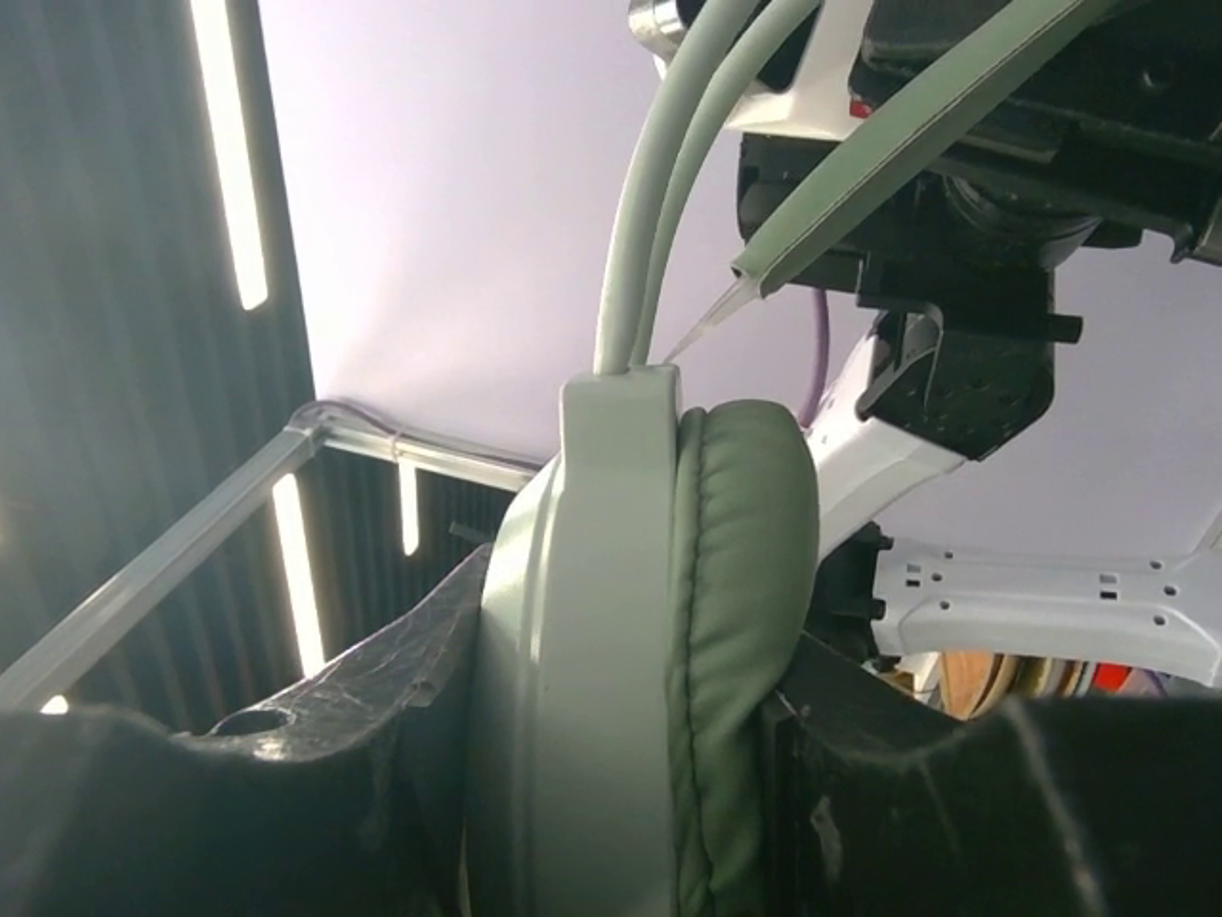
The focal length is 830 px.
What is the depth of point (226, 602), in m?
3.09
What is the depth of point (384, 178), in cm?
76.2
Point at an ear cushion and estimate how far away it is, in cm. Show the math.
Location: (747, 478)
Endpoints: (672, 656), (786, 660)
Size in pixels = √((786 - 672)² + (660 - 656)²) = 114 px
True size ≈ 1.3 cm
Depth = focal length · true size / size in pixels = 830 · 1.3 / 114 = 9.5 cm
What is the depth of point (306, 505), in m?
3.60
